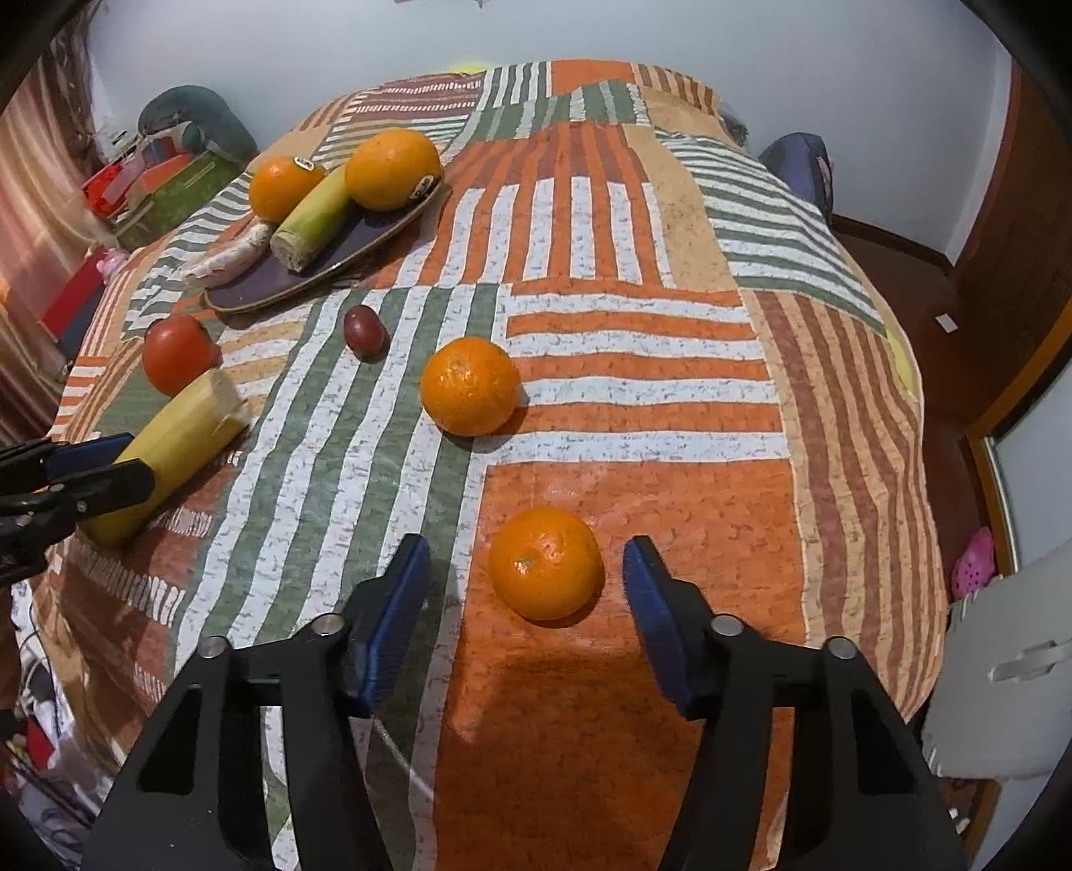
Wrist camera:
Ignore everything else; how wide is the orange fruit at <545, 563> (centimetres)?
3.2 cm.

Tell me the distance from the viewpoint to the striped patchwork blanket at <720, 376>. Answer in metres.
0.155 m.

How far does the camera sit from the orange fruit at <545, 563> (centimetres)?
11.1 cm.

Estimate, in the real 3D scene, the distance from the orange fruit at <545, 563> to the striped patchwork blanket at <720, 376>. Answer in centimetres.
10.6 cm.

